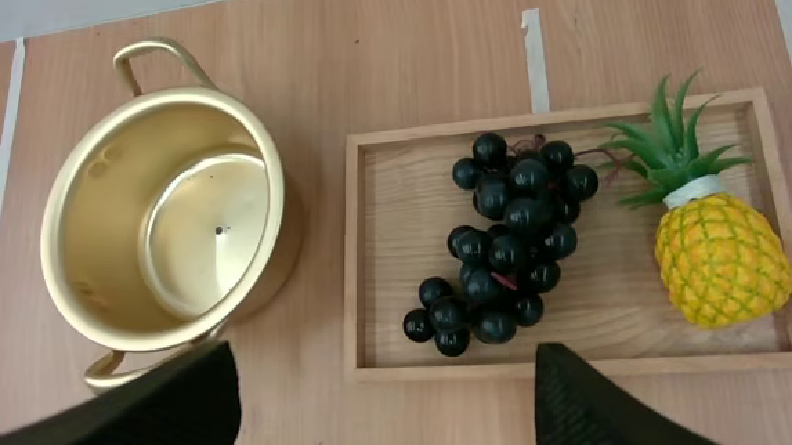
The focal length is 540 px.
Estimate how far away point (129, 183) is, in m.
0.372
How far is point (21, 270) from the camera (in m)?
0.419
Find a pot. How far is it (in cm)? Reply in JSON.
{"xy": [170, 237], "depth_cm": 38.9}
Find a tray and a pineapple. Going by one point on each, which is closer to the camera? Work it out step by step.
Tray: at (610, 310), depth ≈ 31.6 cm
Pineapple: at (726, 274), depth ≈ 25.5 cm
Comparison: 25.5 < 31.6
Closer: pineapple
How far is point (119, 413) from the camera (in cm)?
7.7
